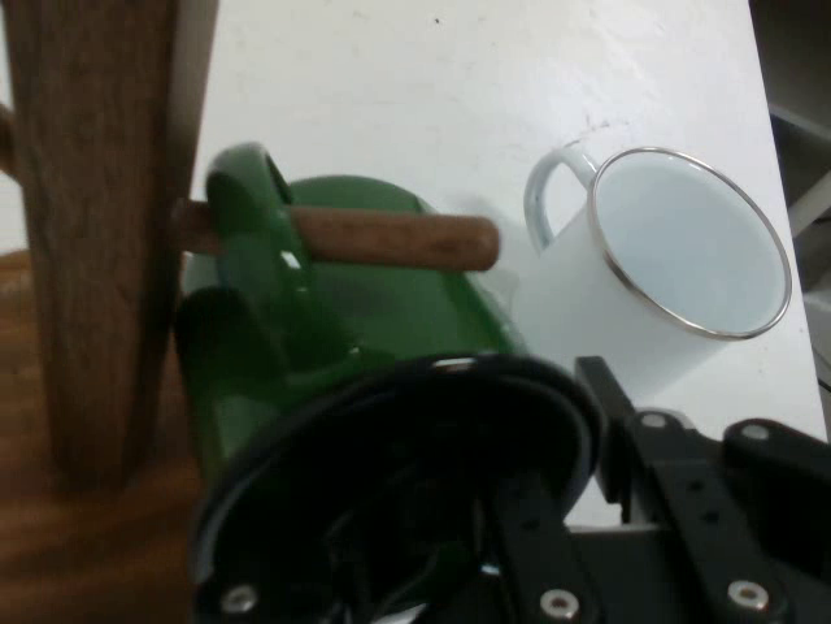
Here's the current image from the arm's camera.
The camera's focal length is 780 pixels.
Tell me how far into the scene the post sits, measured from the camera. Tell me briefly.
It's about 4.9 inches away.

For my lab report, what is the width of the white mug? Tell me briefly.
Something like 3.7 inches.

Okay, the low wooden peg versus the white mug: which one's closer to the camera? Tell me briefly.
The low wooden peg is nearer the lens.

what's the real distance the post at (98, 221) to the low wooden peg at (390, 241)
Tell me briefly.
They're about 1.8 inches apart.

